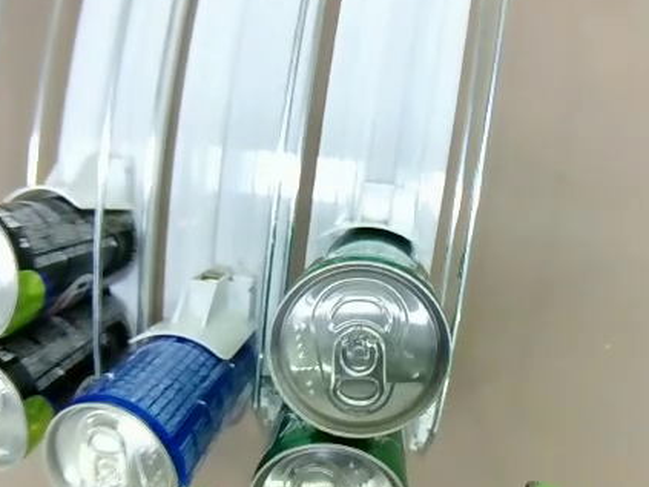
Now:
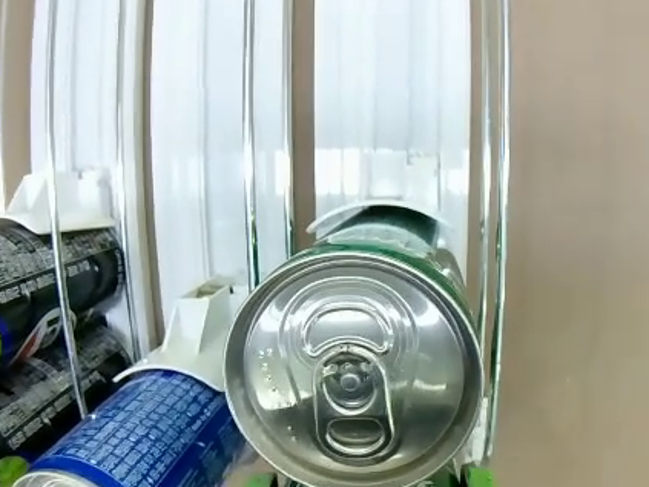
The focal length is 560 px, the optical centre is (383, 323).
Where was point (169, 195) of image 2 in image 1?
[186, 190]
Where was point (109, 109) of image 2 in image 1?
[142, 107]
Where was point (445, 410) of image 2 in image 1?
[421, 379]
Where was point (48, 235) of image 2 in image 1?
[90, 210]
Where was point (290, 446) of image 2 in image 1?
[307, 397]
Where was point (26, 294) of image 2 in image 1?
[66, 259]
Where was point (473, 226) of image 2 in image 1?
[439, 249]
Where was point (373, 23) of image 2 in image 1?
[381, 71]
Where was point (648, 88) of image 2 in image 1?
[599, 153]
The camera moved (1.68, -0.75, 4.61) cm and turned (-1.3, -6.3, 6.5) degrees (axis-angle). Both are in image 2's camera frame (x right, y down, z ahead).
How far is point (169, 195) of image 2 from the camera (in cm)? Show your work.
In image 1: (186, 190)
Lens distortion: too large to triangulate
Depth by eye: about 23.4 cm
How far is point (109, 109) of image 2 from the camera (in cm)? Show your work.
In image 1: (142, 107)
Lens distortion: too large to triangulate
Depth by eye: about 22.5 cm
